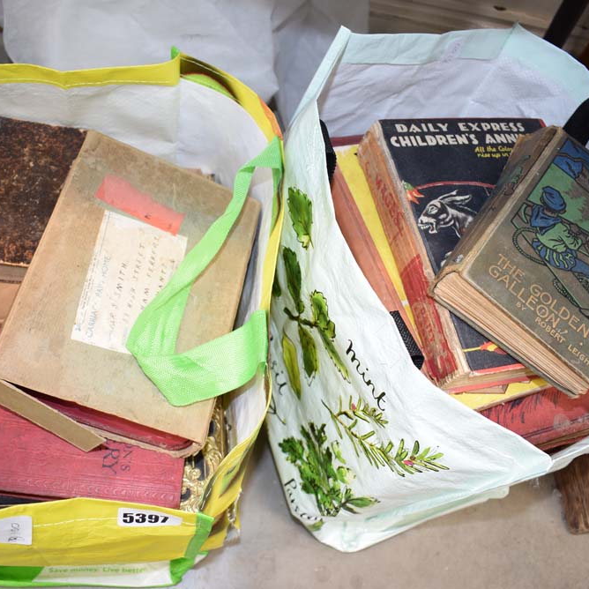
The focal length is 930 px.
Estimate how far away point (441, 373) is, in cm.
74.5
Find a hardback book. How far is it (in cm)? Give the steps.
Position in the image: (110, 293)
Opposite edges: (57, 433), (174, 166)
Span in pixels = sqrt((174 - 57)^2 + (433 - 166)^2) = 292 px
Physical span: about 24.7 cm
Depth = focal length * physical span / span in pixels = 930 * 24.7 / 292 = 78.7 cm
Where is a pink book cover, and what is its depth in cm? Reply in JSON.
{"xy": [33, 449], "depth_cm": 80.1}
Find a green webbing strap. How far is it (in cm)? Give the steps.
Position in the image: (171, 304)
Opposite edges: (176, 402), (274, 137)
Span in pixels = sqrt((274 - 176)^2 + (402 - 137)^2) = 283 px
Physical span: about 23.0 cm
Depth = focal length * physical span / span in pixels = 930 * 23.0 / 283 = 75.6 cm
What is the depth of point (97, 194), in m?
0.814
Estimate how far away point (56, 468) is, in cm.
80.0
